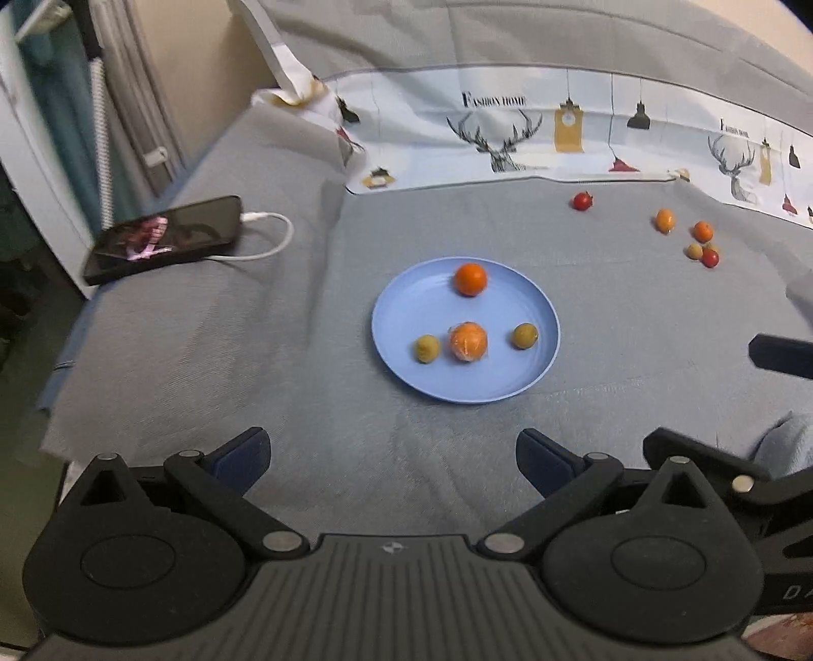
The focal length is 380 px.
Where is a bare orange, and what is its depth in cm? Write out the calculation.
Position in the image: (470, 278)
Edge pixels: (470, 262), (470, 297)
Size in pixels = 297 − 262 = 35 px
Real size ≈ 3.9 cm
Depth = focal length × real size ÷ size in pixels = 380 × 3.9 ÷ 35 = 42.3 cm
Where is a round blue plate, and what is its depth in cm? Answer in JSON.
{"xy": [538, 366], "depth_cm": 35.9}
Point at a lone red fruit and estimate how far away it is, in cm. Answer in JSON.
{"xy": [583, 200], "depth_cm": 52.1}
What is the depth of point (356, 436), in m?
0.335
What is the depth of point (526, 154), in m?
0.640
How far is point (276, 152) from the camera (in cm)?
40.9
